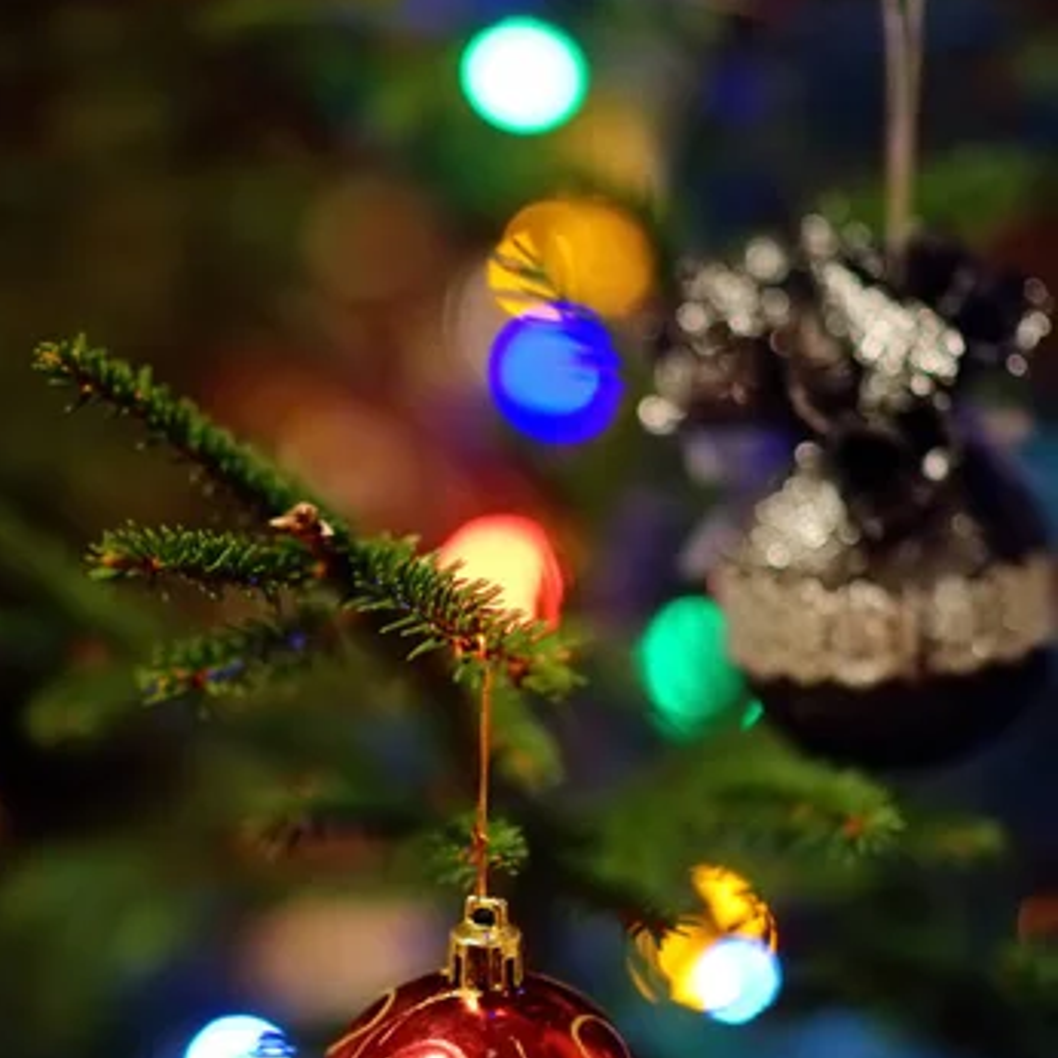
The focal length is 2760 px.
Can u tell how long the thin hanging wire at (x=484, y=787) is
0.041 metres

